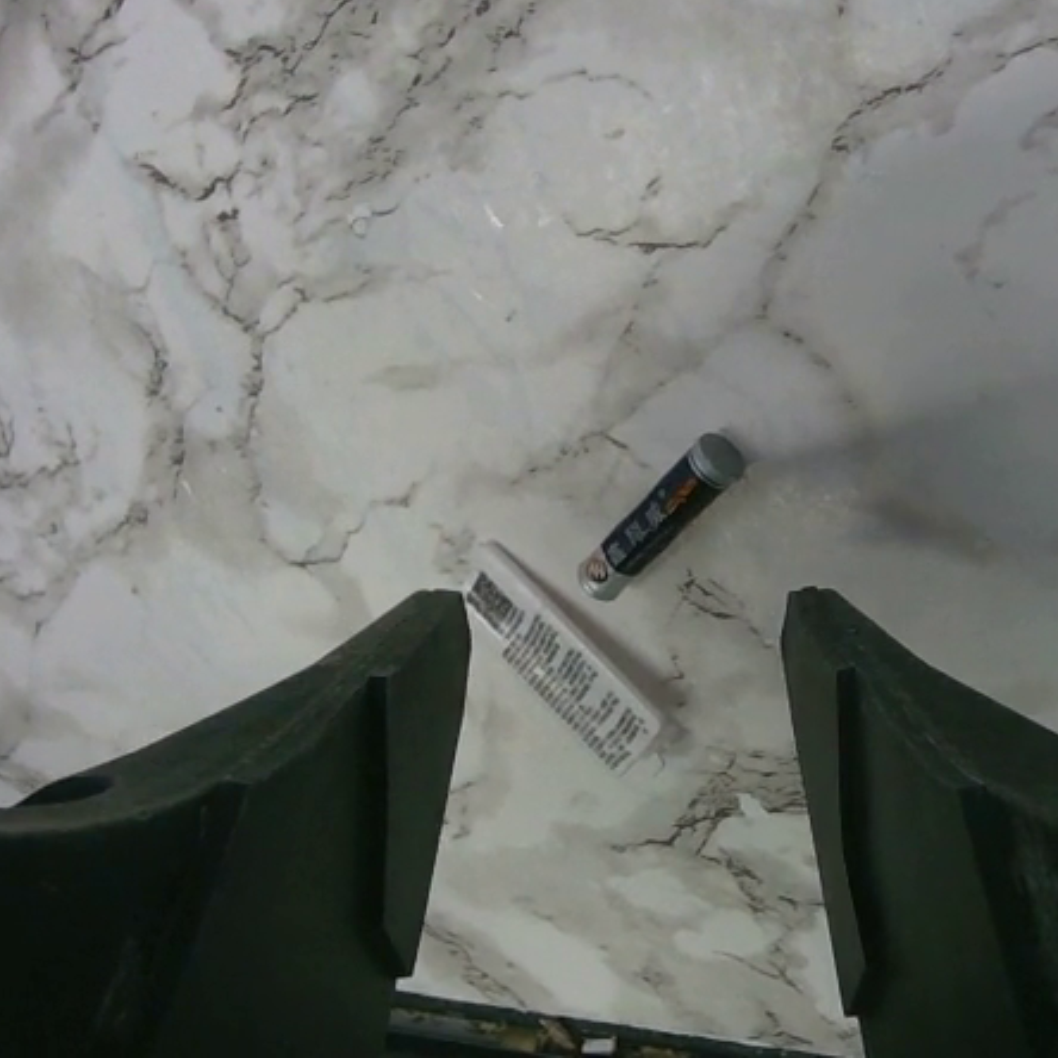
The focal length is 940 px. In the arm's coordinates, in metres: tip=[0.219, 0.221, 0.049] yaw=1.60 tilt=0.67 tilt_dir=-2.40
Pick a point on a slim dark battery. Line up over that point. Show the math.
Slim dark battery: at (713, 463)
Spot straight below the gripper: (718, 531)
Error right in the picture ≈ 0.002 m
Error up in the picture ≈ 0.017 m
Picture right, in the arm's axes = (cos(yaw), sin(yaw)) = (cos(1.60), sin(1.60)) = (-0.029, 1.000)
Picture up, in the arm's axes = (-sin(yaw), cos(yaw)) = (-1.000, -0.029)
Move = error right × picture right + error up × picture up = 0.002 × (-0.029, 1.000) + 0.017 × (-1.000, -0.029) = (-0.017, 0.002) m
New position = tip + move = (0.219, 0.221) + (-0.017, 0.002) = (0.202, 0.223) m
Length of the move = √((-0.017)² + 0.002²) = 0.017 m
Lined up before moving (within 0.02 m)? 0.017 < 0.02, so yes
